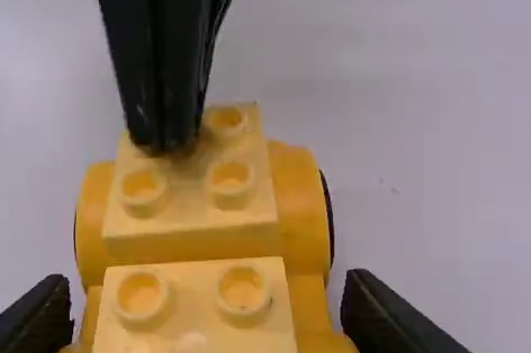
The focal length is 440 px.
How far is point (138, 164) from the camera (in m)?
0.087
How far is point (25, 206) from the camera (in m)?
0.143
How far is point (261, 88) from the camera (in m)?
0.175
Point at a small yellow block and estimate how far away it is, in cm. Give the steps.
Position in the image: (200, 331)
Endpoints: (97, 329), (293, 329)
Size in pixels = 293 - 97 = 196 px
Real size ≈ 3.2 cm
Distance = focal length * real size / size in pixels = 440 * 3.2 / 196 = 7.2 cm
